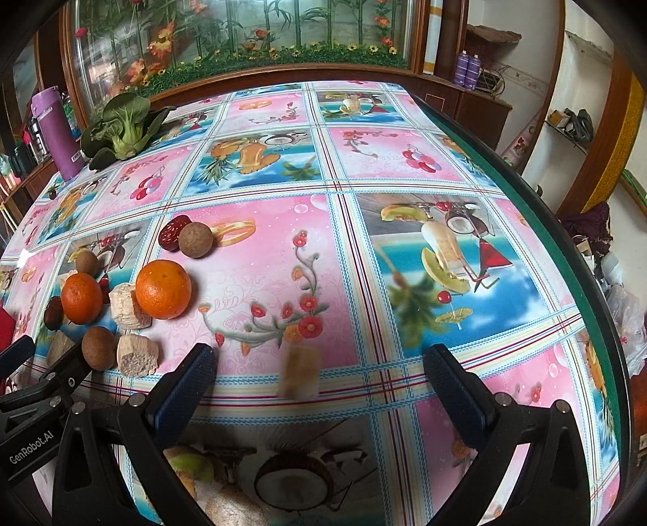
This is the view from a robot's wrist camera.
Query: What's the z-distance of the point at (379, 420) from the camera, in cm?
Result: Close to 9.3 cm.
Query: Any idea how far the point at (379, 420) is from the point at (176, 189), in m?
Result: Best guess: 0.236 m.
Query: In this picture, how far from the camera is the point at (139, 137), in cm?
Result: I'd estimate 25.5 cm.
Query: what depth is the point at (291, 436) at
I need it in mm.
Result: Looks like 90 mm.
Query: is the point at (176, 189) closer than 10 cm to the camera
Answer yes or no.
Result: No
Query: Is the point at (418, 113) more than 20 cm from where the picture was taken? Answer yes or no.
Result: Yes
